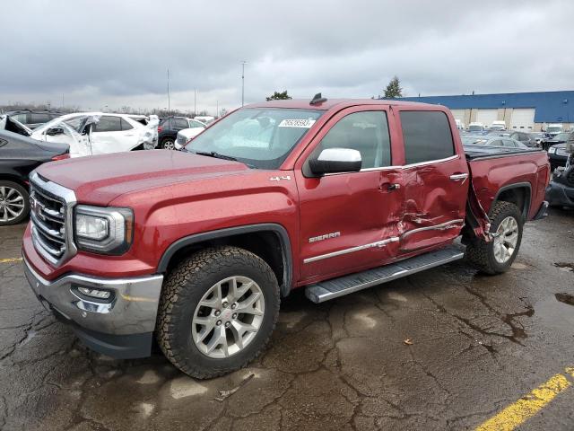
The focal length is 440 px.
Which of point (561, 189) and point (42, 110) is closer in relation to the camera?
point (561, 189)

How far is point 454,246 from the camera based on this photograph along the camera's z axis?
15.8 ft

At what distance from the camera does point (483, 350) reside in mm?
3445

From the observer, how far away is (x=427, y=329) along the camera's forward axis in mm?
3766

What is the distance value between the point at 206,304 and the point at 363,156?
1717 millimetres

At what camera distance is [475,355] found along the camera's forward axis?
3.38 meters

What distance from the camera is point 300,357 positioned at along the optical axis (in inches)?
128

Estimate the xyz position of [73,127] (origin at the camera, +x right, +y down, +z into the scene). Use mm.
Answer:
(-5481, -2264, 11367)

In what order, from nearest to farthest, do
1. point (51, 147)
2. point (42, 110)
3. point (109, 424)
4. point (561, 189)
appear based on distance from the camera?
point (109, 424) → point (51, 147) → point (561, 189) → point (42, 110)

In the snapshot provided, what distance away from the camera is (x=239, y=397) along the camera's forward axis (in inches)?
109

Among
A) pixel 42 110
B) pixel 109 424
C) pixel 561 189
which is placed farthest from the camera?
pixel 42 110

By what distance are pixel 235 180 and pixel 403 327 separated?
2.02m

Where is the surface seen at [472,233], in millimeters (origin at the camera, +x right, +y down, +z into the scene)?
(2021, 191, 4840)

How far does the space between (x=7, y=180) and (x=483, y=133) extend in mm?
19577

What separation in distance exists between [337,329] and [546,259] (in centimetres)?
380

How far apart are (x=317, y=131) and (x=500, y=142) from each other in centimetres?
1224

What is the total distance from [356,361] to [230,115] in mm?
2577

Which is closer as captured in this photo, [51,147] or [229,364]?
[229,364]

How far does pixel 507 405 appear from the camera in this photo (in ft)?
9.09

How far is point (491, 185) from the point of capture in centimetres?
470

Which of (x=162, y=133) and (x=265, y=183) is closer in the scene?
(x=265, y=183)

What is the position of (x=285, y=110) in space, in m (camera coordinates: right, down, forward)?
(-0.01, -0.90, 3.81)

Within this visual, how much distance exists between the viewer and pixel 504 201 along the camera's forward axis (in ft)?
16.7
